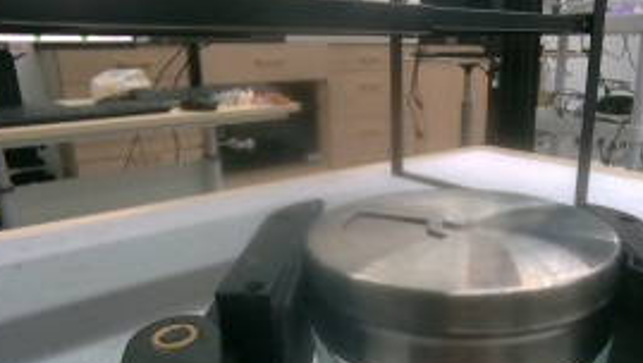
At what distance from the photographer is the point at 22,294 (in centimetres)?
30.4

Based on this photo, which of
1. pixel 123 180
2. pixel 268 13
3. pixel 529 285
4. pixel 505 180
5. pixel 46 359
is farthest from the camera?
pixel 123 180

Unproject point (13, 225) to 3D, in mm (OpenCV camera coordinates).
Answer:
(-813, 122, 1507)

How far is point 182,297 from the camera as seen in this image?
289mm

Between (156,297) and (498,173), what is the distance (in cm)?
36.0

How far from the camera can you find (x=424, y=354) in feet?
0.230

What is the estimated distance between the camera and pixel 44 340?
255 millimetres

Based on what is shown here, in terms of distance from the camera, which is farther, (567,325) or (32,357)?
(32,357)

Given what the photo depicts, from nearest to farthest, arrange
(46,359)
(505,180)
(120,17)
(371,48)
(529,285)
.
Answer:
1. (529,285)
2. (120,17)
3. (46,359)
4. (505,180)
5. (371,48)

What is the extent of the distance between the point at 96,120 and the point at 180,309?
3.541 feet

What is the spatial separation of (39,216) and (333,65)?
1755mm

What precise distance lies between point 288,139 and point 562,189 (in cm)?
252.6

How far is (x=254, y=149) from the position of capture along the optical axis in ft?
9.375

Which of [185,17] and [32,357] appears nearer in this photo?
[185,17]

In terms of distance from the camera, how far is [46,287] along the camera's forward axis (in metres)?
0.310

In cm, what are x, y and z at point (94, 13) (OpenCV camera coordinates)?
(-7.2, -5.4, 18.1)

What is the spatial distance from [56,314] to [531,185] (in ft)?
1.271

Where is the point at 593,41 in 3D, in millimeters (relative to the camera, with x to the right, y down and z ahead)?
(187, -96, 338)

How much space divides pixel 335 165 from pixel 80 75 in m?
1.374

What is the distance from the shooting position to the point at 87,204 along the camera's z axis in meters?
1.650

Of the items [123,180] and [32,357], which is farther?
[123,180]

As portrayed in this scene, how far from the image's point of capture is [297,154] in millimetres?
2980

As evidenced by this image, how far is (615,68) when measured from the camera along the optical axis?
2.742 metres
